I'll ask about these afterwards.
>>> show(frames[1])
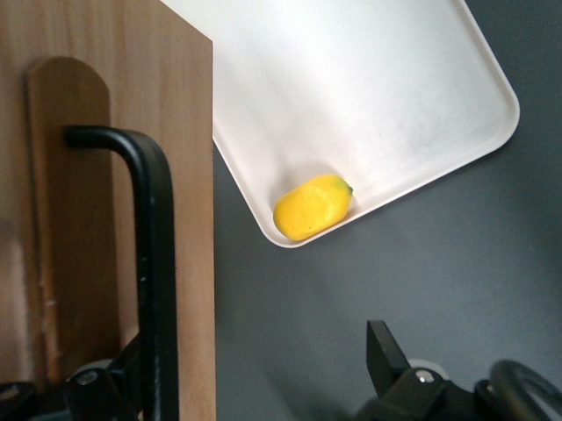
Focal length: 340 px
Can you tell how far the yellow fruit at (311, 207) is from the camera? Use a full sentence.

From the lens, the yellow fruit at (311, 207) is about 31.5 cm away.

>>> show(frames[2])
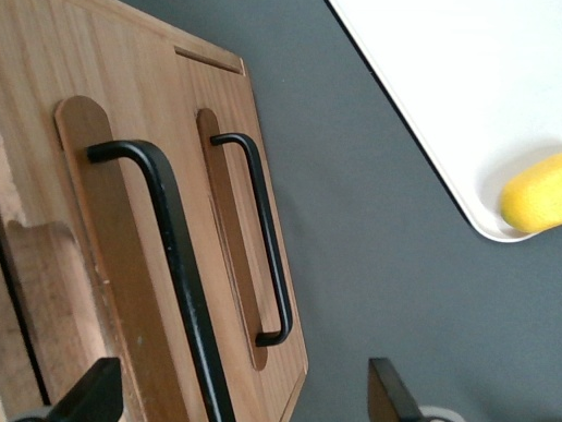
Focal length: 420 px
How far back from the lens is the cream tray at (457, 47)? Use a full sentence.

Measured from the camera, the cream tray at (457, 47) is 37.0 cm away.

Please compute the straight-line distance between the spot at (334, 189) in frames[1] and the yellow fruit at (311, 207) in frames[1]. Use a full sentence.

Measured point to point, the spot at (334, 189) in frames[1] and the yellow fruit at (311, 207) in frames[1] are 2.6 cm apart.

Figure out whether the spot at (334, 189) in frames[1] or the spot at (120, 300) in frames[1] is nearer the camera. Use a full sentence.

The spot at (120, 300) in frames[1] and the spot at (334, 189) in frames[1] differ in depth, and the closer of them is the spot at (120, 300) in frames[1].

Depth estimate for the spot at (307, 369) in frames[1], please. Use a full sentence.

The estimated depth of the spot at (307, 369) in frames[1] from the camera is 39.2 cm.

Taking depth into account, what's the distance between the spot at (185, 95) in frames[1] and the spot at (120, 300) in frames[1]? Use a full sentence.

The estimated distance from the spot at (120, 300) in frames[1] to the spot at (185, 95) in frames[1] is 11.2 cm.

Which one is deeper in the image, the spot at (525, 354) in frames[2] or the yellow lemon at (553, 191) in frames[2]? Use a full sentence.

Measured from the camera, the farther of the yellow lemon at (553, 191) in frames[2] and the spot at (525, 354) in frames[2] is the spot at (525, 354) in frames[2].

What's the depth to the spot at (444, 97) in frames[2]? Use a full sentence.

From where the picture was taken, the spot at (444, 97) in frames[2] is about 38.0 cm away.

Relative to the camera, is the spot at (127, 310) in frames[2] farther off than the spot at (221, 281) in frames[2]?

No

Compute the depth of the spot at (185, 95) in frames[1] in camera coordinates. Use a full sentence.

The scene depth at the spot at (185, 95) in frames[1] is 18.5 cm.

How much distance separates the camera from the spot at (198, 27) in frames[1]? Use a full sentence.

Measured from the camera, the spot at (198, 27) in frames[1] is 36.8 cm away.

